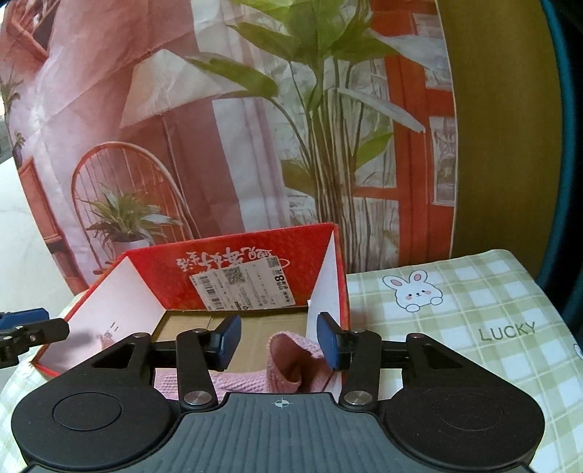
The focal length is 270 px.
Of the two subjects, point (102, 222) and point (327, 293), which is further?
point (102, 222)

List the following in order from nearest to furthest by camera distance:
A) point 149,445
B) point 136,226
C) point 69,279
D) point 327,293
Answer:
point 149,445 → point 327,293 → point 136,226 → point 69,279

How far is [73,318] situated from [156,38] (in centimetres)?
48.9

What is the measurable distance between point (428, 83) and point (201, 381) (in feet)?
1.500

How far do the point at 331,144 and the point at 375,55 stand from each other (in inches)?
6.56

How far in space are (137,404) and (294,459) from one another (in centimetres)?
3.7

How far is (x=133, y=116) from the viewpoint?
0.445 metres

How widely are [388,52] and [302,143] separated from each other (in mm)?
212

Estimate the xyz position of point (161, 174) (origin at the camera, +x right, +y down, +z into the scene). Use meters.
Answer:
(-0.237, -0.166, 0.505)

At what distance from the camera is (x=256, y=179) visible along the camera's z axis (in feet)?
1.530

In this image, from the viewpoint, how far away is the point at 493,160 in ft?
1.103

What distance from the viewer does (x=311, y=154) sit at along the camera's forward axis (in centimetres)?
42.0

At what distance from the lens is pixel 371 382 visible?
6.2cm

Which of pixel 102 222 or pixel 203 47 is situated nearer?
pixel 203 47

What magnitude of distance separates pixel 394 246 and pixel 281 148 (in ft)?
0.854

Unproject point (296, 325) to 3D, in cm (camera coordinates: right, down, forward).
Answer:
(2.6, 9.5, 36.2)

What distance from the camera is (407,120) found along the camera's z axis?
1.146 feet

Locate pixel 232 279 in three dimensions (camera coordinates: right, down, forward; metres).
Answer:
(-0.060, 0.033, 0.358)

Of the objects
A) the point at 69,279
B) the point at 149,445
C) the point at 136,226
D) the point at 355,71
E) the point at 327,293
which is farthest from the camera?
the point at 69,279

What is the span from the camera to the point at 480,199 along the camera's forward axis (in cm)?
37.8

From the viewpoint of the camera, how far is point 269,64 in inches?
13.86

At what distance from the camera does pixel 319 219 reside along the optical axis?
1.566ft

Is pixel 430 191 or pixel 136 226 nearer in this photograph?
pixel 430 191
